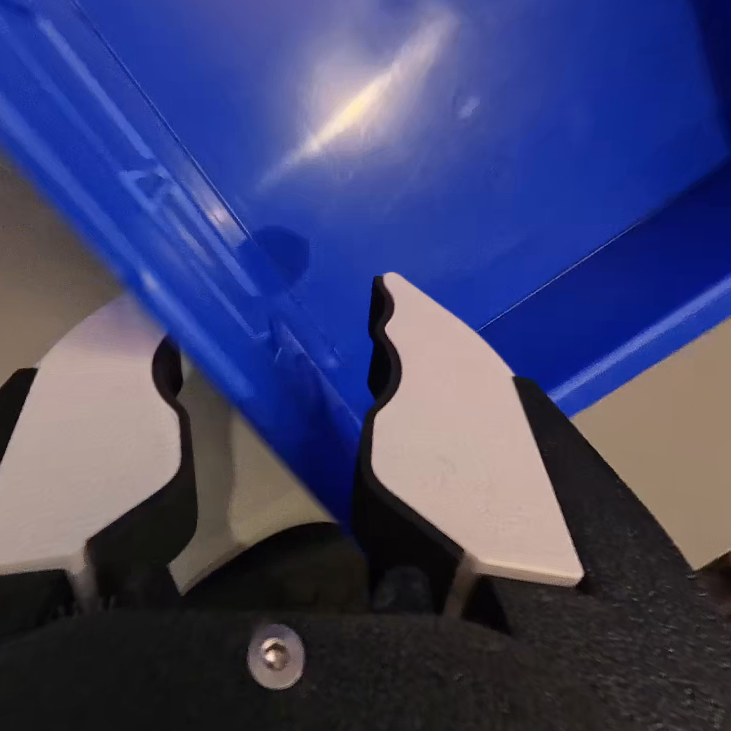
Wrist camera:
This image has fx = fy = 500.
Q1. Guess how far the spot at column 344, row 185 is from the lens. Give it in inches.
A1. approximately 7.1 in

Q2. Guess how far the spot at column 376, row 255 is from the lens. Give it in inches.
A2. approximately 7.8 in

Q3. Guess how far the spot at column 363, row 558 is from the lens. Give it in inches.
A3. approximately 9.9 in

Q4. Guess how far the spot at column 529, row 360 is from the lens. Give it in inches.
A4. approximately 8.1 in

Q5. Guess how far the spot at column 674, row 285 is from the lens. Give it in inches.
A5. approximately 7.8 in

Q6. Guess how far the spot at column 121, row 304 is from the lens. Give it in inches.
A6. approximately 4.0 in

